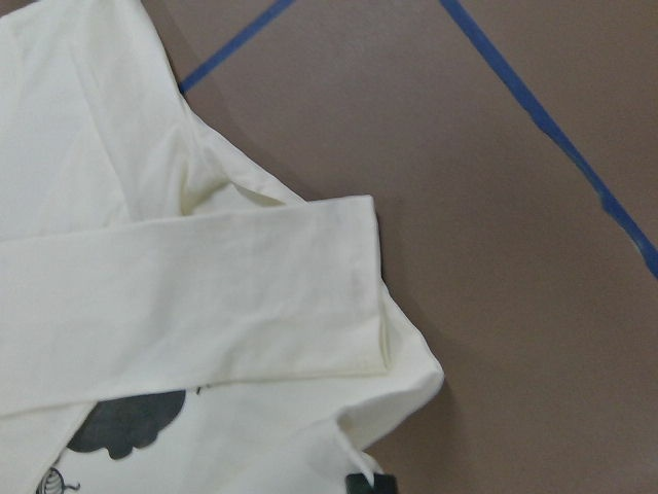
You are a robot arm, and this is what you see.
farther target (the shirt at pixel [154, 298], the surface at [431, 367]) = the shirt at pixel [154, 298]
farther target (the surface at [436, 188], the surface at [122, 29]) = the surface at [122, 29]
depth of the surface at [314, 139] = 351 millimeters
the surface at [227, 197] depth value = 359 millimeters
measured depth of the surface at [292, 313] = 330 millimeters
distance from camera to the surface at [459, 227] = 321 millimeters
